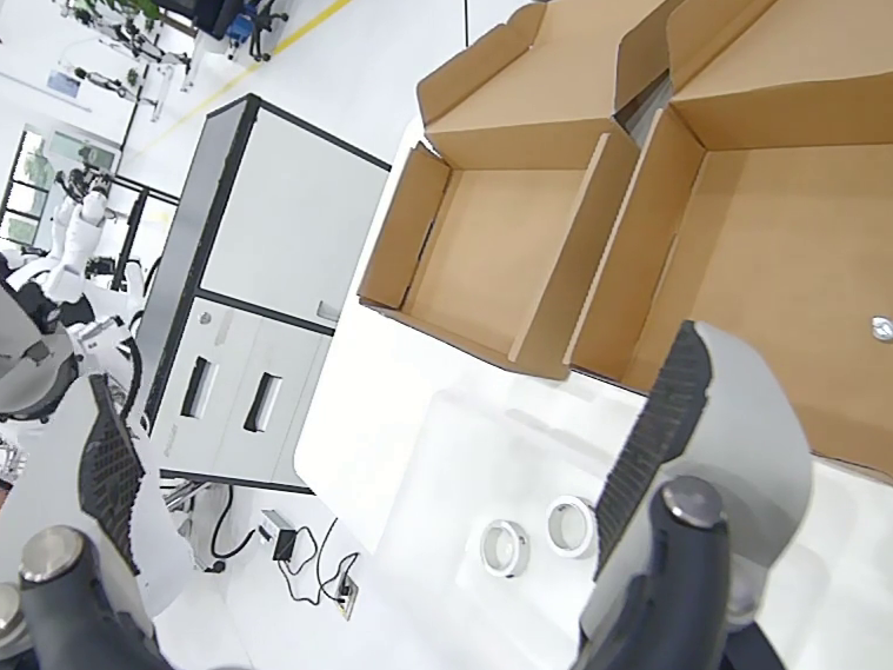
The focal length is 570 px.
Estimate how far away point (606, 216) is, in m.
0.477
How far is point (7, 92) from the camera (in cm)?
530.2
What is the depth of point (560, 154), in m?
0.560
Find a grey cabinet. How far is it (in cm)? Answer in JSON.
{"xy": [254, 311], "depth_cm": 108.1}
